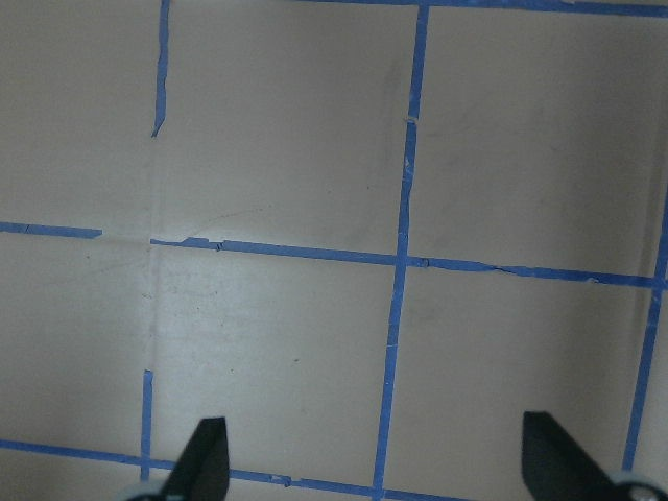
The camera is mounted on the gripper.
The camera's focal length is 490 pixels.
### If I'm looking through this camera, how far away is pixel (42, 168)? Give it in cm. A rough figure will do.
Somewhere near 49 cm.

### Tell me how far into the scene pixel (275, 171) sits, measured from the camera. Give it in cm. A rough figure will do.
Somewhere near 47 cm.

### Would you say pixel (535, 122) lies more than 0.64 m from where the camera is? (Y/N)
N

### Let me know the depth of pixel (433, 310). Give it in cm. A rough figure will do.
Roughly 47 cm from the viewpoint.

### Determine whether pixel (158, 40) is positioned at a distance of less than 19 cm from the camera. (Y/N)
N

